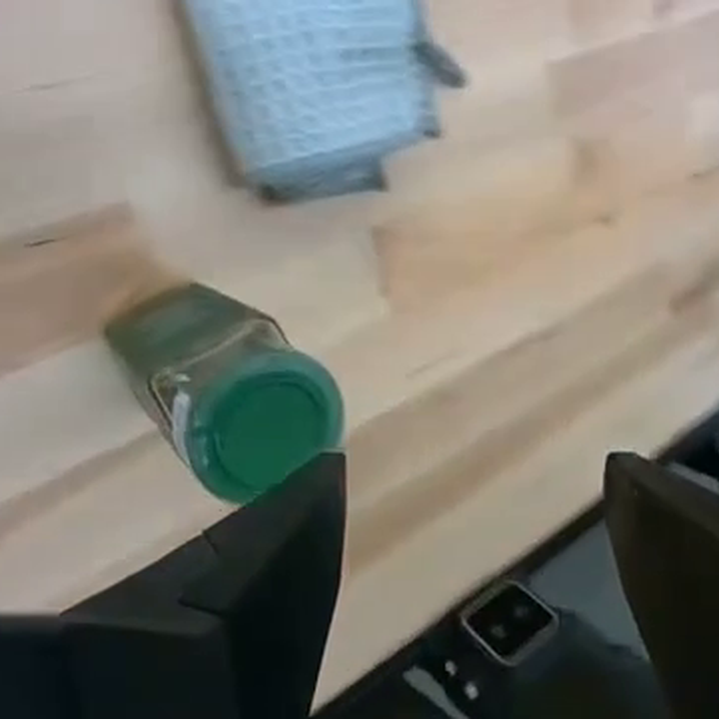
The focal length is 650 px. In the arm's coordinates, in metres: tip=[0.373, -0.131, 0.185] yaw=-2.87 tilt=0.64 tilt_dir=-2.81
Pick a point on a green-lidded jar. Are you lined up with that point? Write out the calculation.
Green-lidded jar: at (242, 400)
Where the gripper would land, going straight down: (274, 362)
Error right in the picture ≈ -0.010 m
Error up in the picture ≈ -0.007 m
Picture right, in the arm's axes = (cos(yaw), sin(yaw)) = (cos(-2.87), sin(-2.87)) = (-0.963, -0.268)
Picture up, in the arm's axes = (-sin(yaw), cos(yaw)) = (0.268, -0.963)
Move = error right × picture right + error up × picture up = -0.010 × (-0.963, -0.268) + (-0.007) × (0.268, -0.963) = (0.008, 0.009) m
New position = tip + move = (0.373, -0.131) + (0.008, 0.009) = (0.381, -0.122) m
Distance to move = √(0.008² + 0.009²) = 0.012 m
Lined up (within 0.02 m)? 0.012 < 0.02, so yes
